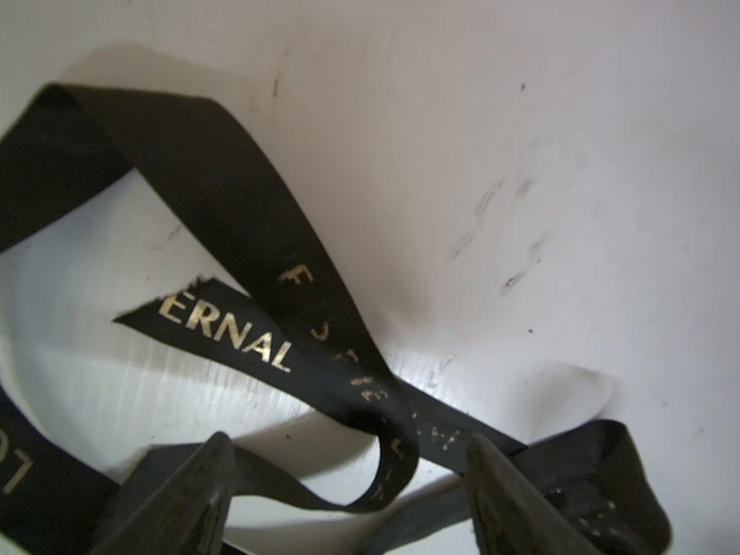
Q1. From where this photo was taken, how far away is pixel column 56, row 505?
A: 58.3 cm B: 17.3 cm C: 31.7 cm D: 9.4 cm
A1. D

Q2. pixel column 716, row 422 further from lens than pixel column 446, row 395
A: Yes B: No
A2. A

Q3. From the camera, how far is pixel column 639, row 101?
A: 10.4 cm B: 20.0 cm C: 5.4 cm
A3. A

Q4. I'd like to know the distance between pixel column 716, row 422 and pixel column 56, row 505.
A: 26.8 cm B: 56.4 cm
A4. A

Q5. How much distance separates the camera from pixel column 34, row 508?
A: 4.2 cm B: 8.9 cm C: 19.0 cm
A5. B

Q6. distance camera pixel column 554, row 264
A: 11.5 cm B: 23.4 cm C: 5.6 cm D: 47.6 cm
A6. A

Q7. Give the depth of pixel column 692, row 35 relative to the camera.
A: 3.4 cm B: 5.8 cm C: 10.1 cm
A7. C

